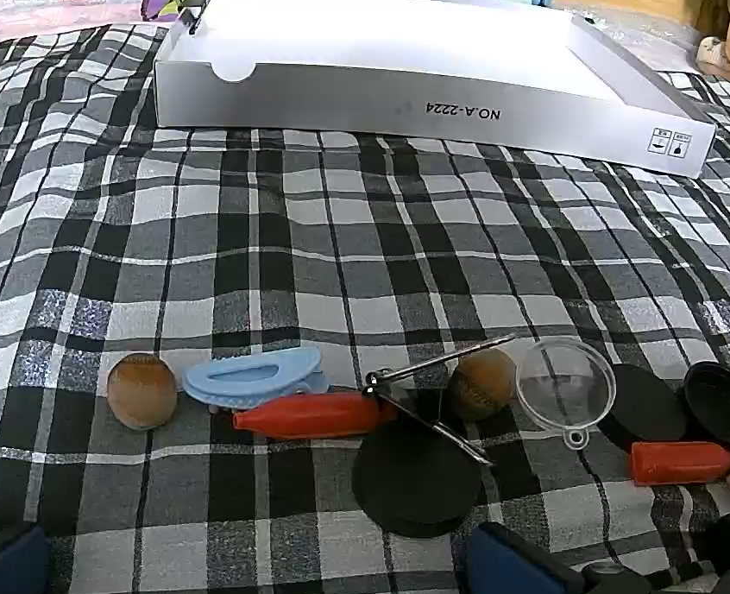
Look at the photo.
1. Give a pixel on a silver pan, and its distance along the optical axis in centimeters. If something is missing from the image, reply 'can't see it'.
can't see it
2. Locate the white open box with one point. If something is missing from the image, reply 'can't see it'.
(421, 108)
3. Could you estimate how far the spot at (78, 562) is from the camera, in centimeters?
about 9.7 centimeters
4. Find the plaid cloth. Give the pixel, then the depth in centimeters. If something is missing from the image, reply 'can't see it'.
(5, 246), 17.1 centimeters
